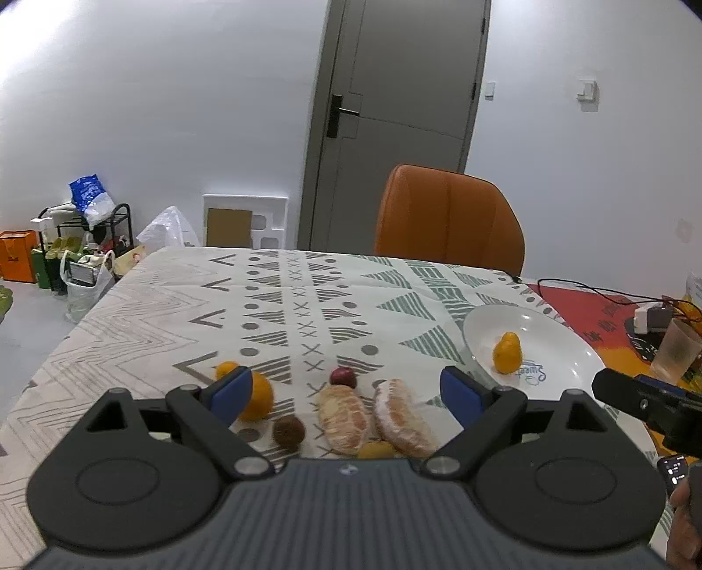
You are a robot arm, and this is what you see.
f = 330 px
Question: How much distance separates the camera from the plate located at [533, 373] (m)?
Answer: 0.338

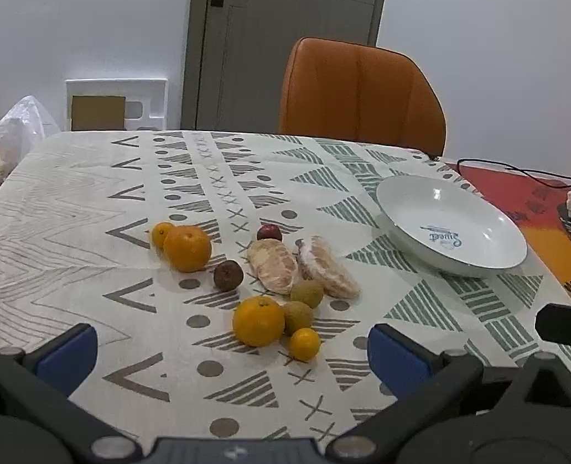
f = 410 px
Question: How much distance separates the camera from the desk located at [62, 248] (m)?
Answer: 0.341

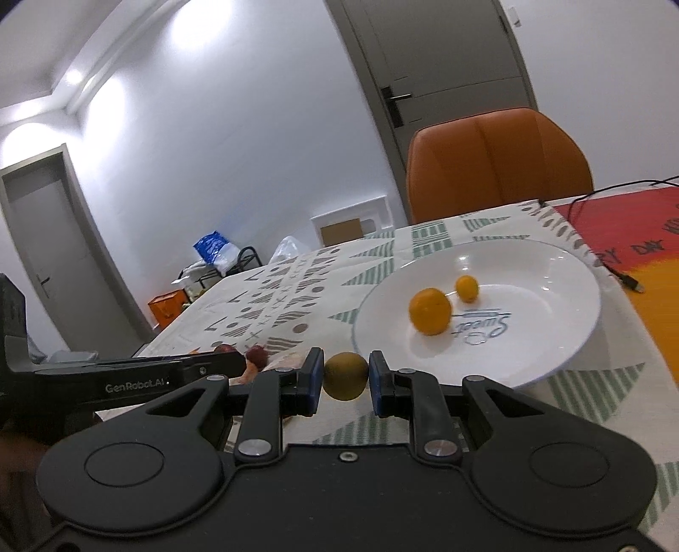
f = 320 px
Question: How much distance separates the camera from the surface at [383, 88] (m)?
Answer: 1.422

